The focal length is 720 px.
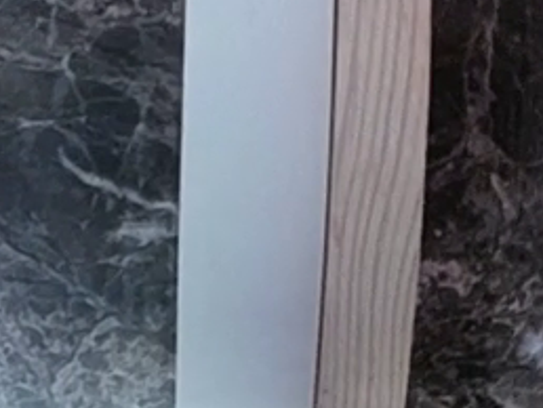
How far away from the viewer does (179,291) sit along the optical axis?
13.4 centimetres

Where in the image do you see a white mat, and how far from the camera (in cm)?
[251, 205], 13.2 cm

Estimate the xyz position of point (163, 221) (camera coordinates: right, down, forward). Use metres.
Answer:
(-0.020, 0.003, 0.134)

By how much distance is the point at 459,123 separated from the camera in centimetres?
13.0

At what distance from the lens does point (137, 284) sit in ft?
0.442

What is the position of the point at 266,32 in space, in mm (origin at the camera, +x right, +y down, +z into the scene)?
(-1, -31, 130)

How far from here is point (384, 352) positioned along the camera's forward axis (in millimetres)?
131

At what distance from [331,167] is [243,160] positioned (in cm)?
1.6

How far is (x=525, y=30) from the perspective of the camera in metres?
0.128

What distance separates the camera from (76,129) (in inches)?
5.25

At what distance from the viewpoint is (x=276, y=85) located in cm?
13.0

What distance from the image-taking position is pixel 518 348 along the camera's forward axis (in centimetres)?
13.2

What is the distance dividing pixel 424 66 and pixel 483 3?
1.7 centimetres

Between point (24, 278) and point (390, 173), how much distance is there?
0.073 meters

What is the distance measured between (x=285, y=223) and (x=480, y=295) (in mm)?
39
